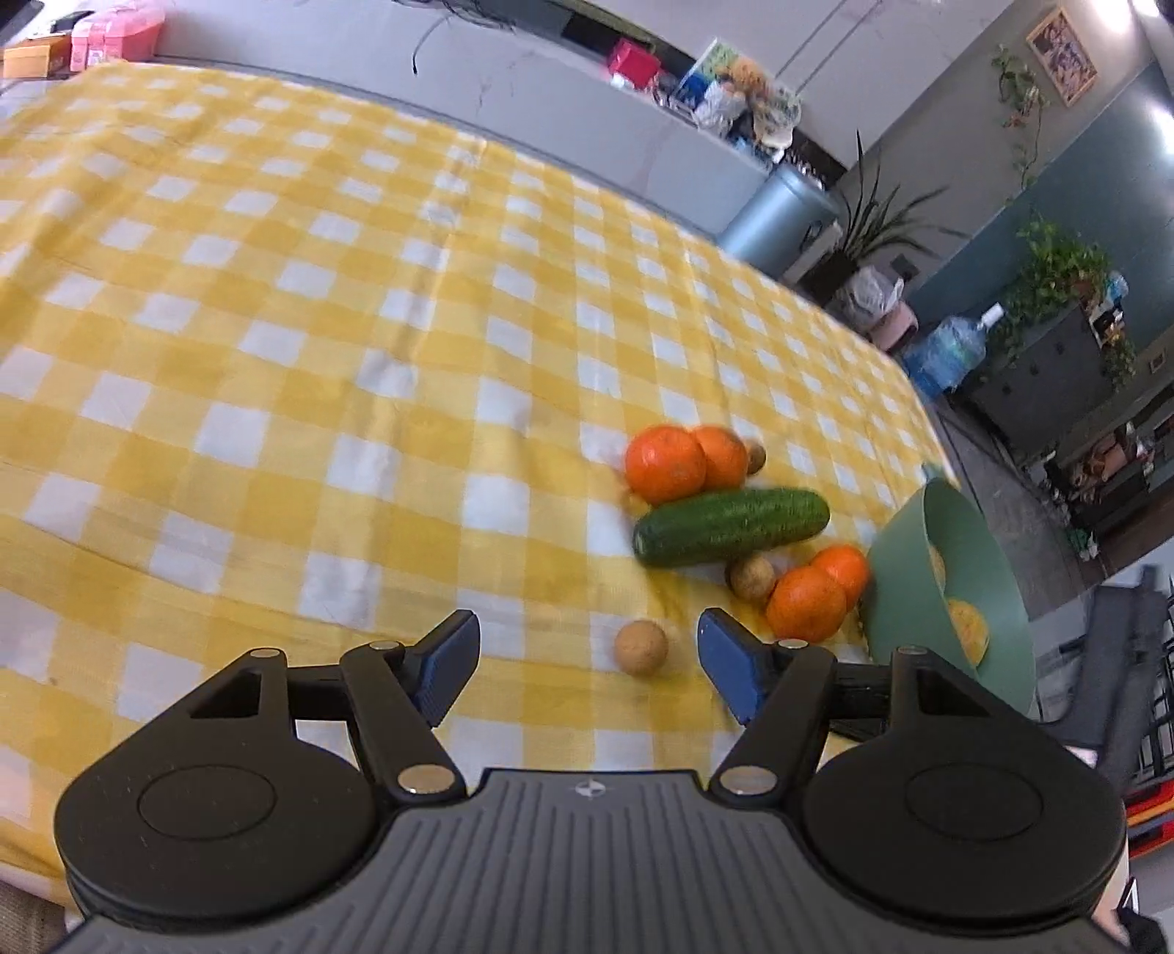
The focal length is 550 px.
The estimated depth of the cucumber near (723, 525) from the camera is 0.270m.
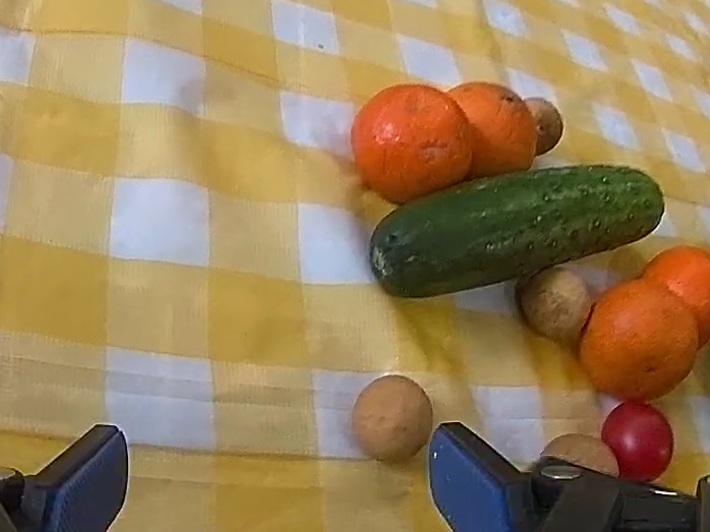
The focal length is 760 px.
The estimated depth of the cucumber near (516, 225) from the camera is 0.247m.
